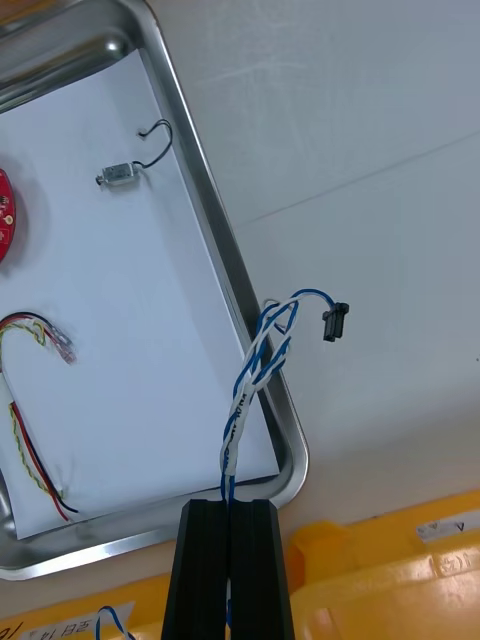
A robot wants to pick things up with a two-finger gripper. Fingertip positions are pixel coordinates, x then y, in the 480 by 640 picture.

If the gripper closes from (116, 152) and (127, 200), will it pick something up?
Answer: Yes

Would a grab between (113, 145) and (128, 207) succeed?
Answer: Yes

